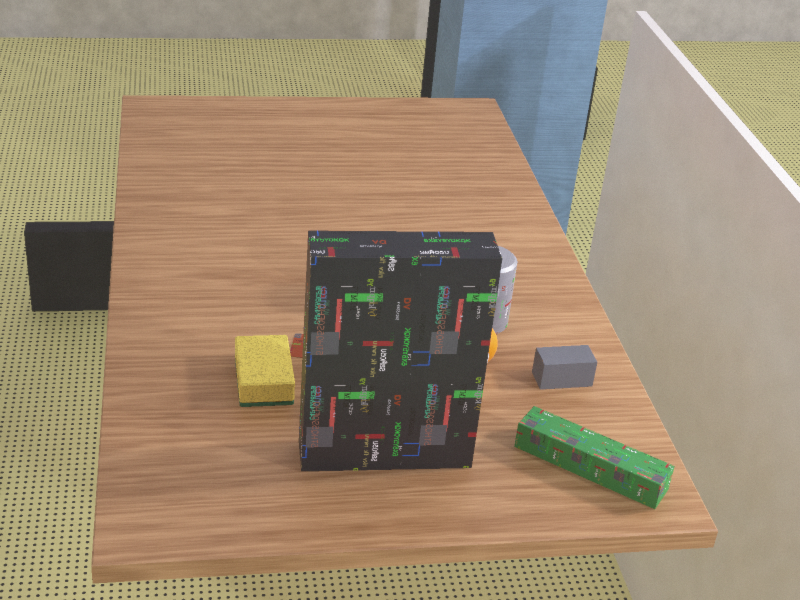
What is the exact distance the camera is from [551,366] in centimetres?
162.0

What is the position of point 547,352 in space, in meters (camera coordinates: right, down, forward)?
(0.195, 0.069, 1.639)

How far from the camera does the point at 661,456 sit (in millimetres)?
1544

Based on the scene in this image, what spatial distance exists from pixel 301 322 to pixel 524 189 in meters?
0.56

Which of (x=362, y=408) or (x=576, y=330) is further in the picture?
(x=576, y=330)

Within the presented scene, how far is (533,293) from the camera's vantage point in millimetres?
1835

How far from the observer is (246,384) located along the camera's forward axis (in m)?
1.54

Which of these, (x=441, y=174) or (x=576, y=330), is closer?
(x=576, y=330)

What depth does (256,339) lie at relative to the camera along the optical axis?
1.62 metres

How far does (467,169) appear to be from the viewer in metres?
2.15

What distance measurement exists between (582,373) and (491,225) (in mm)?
429

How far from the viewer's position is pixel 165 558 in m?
1.33

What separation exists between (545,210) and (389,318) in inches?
29.77

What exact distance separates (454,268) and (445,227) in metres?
0.65

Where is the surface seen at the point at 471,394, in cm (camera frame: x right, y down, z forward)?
(8.3, 10.9, 143.2)

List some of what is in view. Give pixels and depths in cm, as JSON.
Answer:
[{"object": "sponge", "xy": [264, 371], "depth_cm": 156.4}]

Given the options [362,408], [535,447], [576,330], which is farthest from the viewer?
[576,330]

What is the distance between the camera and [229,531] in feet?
4.51
